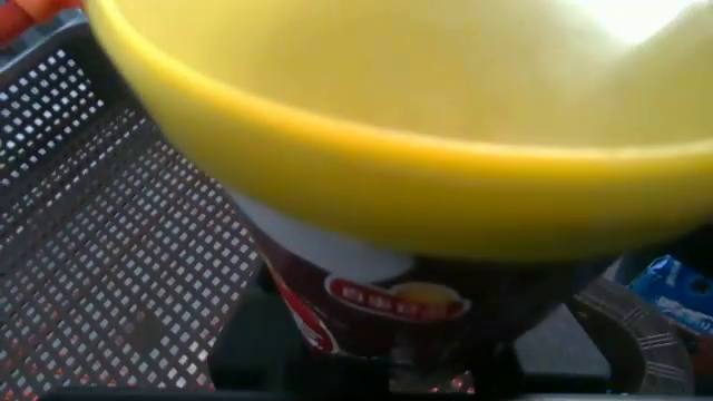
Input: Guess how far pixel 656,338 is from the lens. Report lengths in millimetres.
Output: 161 millimeters
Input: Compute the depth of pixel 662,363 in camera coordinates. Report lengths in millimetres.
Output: 155 millimeters
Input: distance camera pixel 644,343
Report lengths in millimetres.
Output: 161 millimeters
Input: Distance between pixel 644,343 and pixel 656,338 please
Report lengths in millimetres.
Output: 6 millimeters
